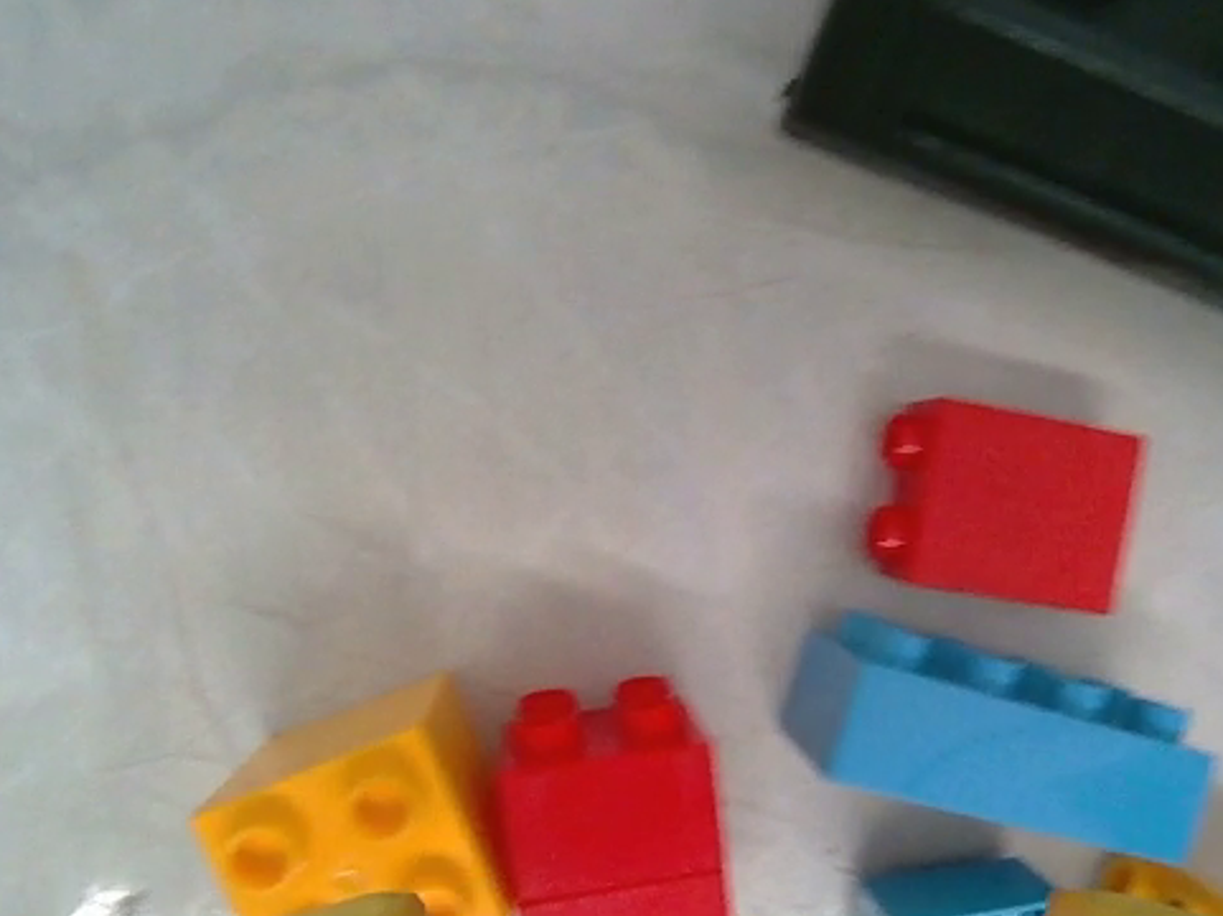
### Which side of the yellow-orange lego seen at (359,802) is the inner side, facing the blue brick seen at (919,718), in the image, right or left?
Right

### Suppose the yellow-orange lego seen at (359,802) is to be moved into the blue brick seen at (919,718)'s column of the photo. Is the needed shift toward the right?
Yes

